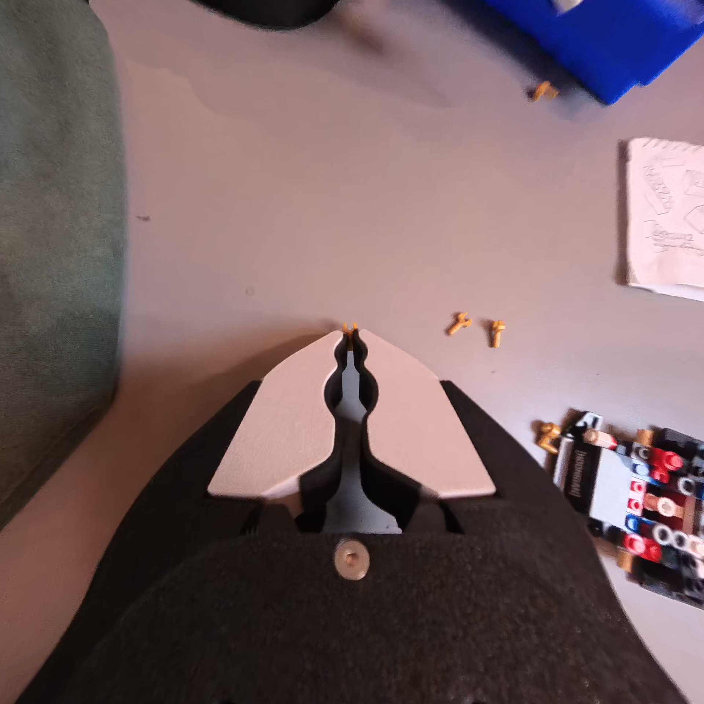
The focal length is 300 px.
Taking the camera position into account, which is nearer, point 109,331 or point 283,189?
point 109,331

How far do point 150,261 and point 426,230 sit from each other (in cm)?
15.1

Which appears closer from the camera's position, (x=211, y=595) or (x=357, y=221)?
(x=211, y=595)

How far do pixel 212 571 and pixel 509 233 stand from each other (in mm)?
197

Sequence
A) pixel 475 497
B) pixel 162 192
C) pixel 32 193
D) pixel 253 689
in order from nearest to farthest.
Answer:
pixel 253 689 < pixel 475 497 < pixel 32 193 < pixel 162 192

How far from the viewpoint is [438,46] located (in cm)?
18.9

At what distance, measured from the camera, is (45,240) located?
12.4cm

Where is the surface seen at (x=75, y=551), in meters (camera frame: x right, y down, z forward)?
(-0.124, 0.089, 0.133)

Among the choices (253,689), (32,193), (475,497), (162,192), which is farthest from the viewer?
(162,192)

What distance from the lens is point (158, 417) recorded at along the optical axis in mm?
145

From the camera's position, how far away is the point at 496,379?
0.16 meters

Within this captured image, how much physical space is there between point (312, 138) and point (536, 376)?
0.19 m

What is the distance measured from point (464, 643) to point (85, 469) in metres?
0.17

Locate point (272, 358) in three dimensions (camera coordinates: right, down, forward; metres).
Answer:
(-0.041, 0.003, 0.153)

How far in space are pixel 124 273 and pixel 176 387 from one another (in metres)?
0.07

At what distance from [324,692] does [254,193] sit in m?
0.19

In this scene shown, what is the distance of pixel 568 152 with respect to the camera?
0.18 m

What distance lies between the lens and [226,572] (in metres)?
0.05

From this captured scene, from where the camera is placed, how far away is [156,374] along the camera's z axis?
14.8 cm

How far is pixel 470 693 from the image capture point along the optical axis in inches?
1.46

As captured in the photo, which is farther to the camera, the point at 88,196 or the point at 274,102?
the point at 274,102

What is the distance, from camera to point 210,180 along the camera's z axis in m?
0.17

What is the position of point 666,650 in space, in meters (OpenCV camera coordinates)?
(0.148, 0.140, 0.138)
